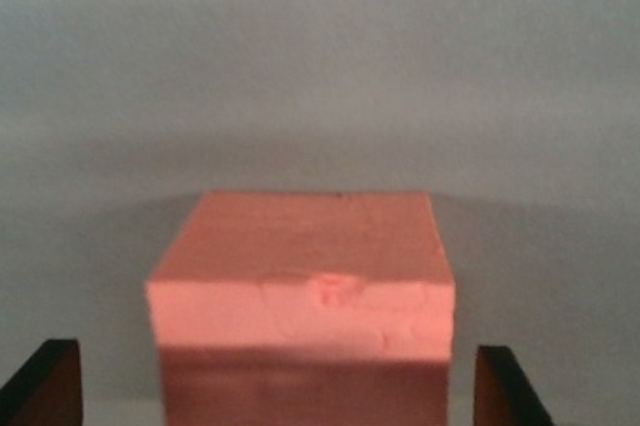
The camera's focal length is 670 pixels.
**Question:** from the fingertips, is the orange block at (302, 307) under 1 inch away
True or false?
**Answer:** False.

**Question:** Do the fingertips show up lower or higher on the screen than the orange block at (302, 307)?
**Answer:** Lower.

